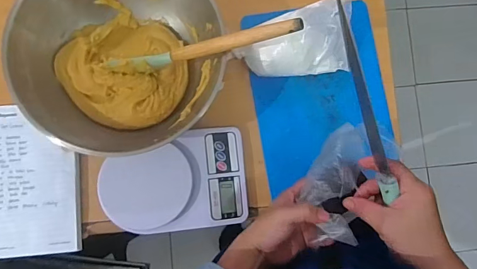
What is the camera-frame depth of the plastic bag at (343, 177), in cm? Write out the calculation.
Edges: (366, 136), (316, 241)
Actual span across the view ≈ 12.9 cm
Span in pixels = √((366 - 316)² + (241 - 136)²) = 116 px
Focal length ≈ 380 px
Depth = focal length · actual span / span in pixels = 380 · 12.9 / 116 = 42.3 cm
